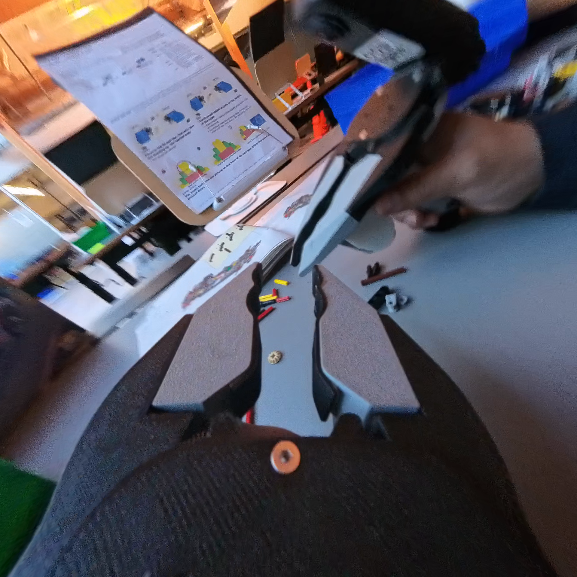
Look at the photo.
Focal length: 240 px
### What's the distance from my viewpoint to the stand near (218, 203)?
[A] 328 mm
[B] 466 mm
[B]

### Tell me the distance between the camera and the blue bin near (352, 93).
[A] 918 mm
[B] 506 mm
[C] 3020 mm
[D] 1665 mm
[B]

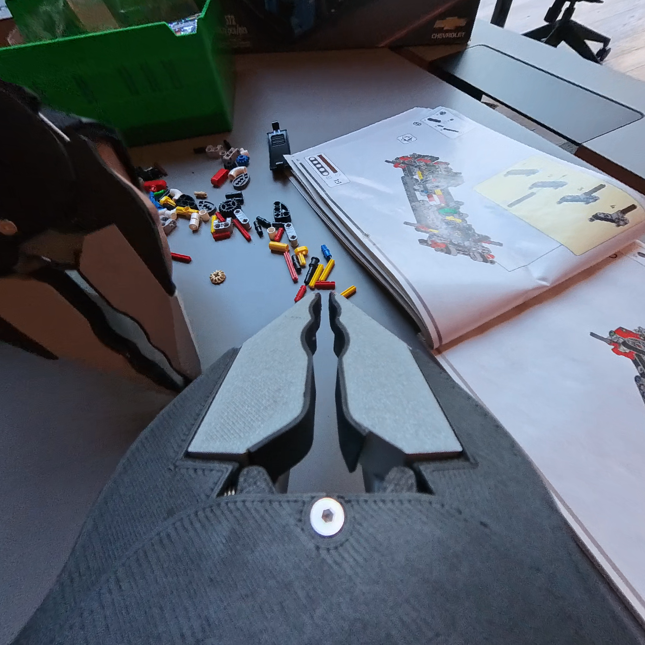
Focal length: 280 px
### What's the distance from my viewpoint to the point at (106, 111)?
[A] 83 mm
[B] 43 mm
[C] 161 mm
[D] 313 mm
[D]

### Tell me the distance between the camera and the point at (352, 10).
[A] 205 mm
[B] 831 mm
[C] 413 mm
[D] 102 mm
[C]

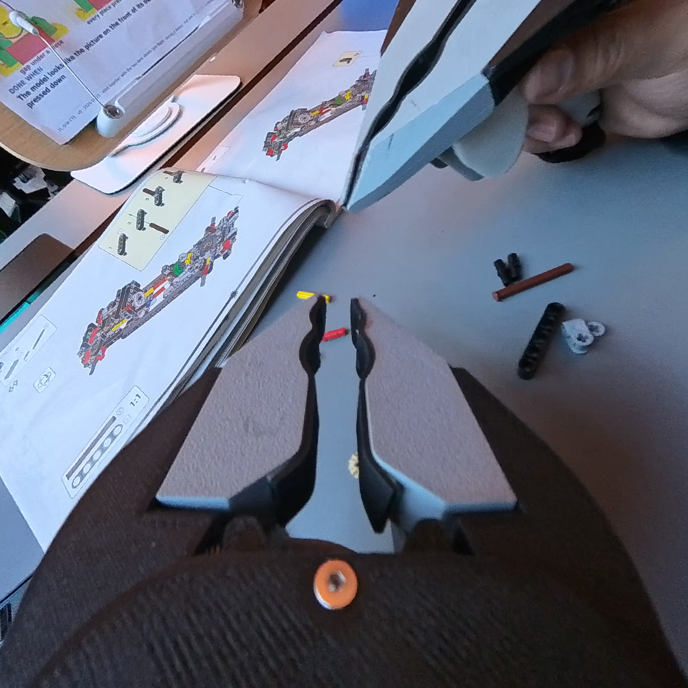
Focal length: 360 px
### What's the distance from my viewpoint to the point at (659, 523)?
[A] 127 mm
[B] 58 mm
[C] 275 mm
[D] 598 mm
[A]

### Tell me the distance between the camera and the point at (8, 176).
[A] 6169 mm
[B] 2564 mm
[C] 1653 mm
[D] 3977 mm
[C]

